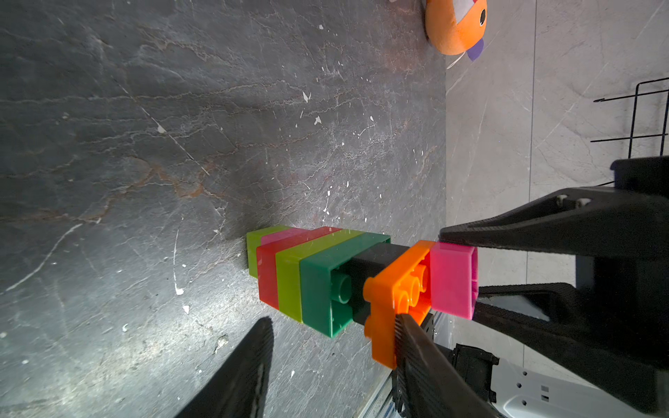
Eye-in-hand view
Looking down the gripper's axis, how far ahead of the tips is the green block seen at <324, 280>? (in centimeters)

Roughly 1.7 centimeters.

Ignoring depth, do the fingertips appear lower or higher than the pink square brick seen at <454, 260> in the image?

In the image, the fingertips appear lower than the pink square brick seen at <454, 260>.

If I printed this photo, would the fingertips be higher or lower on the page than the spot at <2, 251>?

The fingertips are lower in the photo.

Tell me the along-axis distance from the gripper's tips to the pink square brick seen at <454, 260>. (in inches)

That'd be 1.1 inches.

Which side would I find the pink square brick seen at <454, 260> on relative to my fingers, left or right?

That's right.

